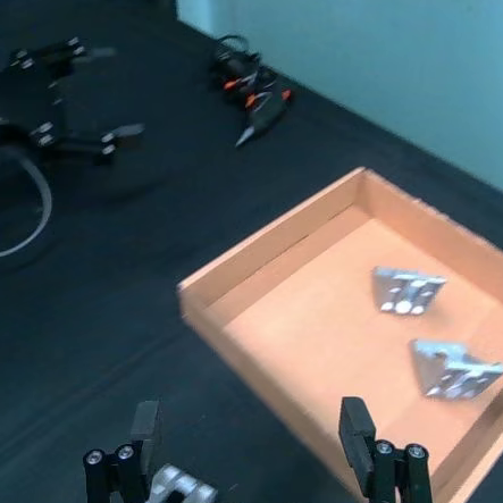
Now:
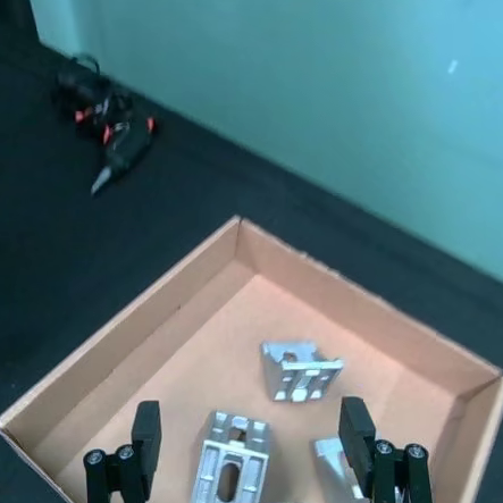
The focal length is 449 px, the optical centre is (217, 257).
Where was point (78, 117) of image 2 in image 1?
[227, 86]
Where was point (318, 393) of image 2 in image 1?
[420, 308]
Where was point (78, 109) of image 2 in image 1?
[228, 79]
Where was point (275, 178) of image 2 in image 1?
[393, 145]
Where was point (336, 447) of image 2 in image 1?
[431, 347]
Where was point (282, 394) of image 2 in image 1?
[388, 305]
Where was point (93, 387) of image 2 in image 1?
[239, 282]
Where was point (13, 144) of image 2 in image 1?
[173, 106]
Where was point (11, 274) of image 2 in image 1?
[176, 199]
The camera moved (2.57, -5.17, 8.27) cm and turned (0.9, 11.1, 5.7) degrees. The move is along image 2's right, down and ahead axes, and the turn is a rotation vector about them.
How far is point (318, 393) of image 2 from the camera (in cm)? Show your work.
Match in image 1: (420, 308)
Lens distortion: small
Corrected for the turn = (420, 308) rotated by (-0.9, -11.1, -5.7) degrees = (327, 297)
Disparity in y = 297 − 393 = -96 px
Pixels from centre = 297 − 257 = 40 px
Depth = (focal length × move down − pixels from centre × move ahead) / disparity = (449 × (-5.17) − 40 × 8.27) / (-96) = (-2321.33 − 330.8) / (-96) = -2652.13 / (-96) = 27.6 cm
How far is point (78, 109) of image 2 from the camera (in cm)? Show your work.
Match in image 1: (228, 79)
Lens distortion: small
Corrected for the turn = (228, 79) rotated by (-0.9, -11.1, -5.7) degrees = (123, 88)
Disparity in x = 123 − 78 = 45 px
Pixels from centre = 123 − 217 = -94 px
Depth = (focal length × move right − pixels from centre × move ahead) / disparity = (449 × 2.57 − (-94) × 8.27) / 45 = (1153.93 − (-777.38)) / 45 = 1931.31 / 45 = 42.9 cm
